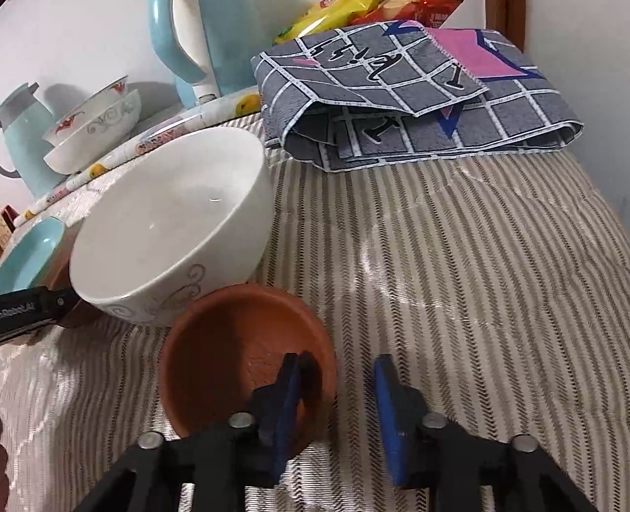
At what distance from the camera does point (x=290, y=359) appear?
1. 2.0 inches
2. 4.1 inches
=> 2. 4.1 inches
At what distance from the camera does point (x=202, y=436) appear?
1. 2.7 inches
2. 1.3 inches
=> 1. 2.7 inches
At what distance from the camera does point (x=469, y=372) appear?
1. 7.0 inches
2. 1.6 inches
3. 4.3 inches
4. 2.6 inches
=> 3. 4.3 inches
At what distance from the camera does point (x=276, y=218) appear?
1. 23.9 inches
2. 11.0 inches
3. 7.5 inches
4. 16.2 inches
=> 3. 7.5 inches
At what distance from the camera does point (x=152, y=77) appear?
1. 16.5 inches
2. 10.6 inches
=> 1. 16.5 inches
At what distance from the camera does point (x=260, y=379) appear?
1. 2.6 inches
2. 4.6 inches
=> 2. 4.6 inches
What is the direct line distance between point (x=130, y=338) and point (x=152, y=77)?
1. 31.4 inches
2. 51.3 inches
3. 19.2 inches
=> 3. 19.2 inches
Point (x=130, y=338) — depth?
1. 2.9 inches
2. 6.2 inches
=> 2. 6.2 inches
